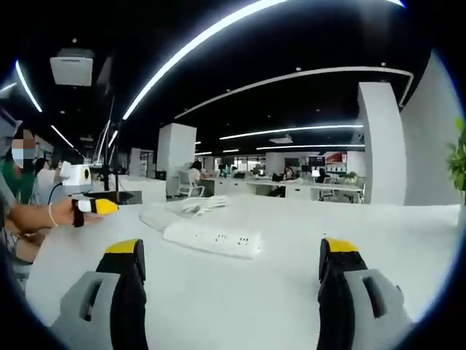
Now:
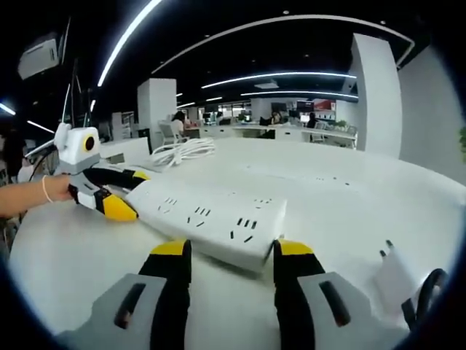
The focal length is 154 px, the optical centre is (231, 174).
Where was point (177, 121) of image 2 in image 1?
[194, 170]
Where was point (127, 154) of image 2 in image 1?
[145, 193]
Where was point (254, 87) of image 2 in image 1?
[269, 141]
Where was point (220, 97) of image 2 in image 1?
[236, 149]
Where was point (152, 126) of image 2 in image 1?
[170, 170]
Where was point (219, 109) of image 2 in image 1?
[235, 161]
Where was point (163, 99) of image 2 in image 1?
[183, 145]
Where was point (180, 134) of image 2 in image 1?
[196, 183]
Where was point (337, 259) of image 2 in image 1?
[298, 274]
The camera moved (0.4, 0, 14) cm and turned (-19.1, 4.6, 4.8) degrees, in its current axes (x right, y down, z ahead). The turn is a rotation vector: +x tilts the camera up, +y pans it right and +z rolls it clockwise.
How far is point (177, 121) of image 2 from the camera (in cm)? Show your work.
Same point in image 1: (194, 170)
Lens distortion: too large to triangulate
Estimated depth ≈ 291.9 cm
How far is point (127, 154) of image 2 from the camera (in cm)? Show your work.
Same point in image 1: (145, 193)
Lens distortion: too large to triangulate
Estimated depth ≈ 170.0 cm
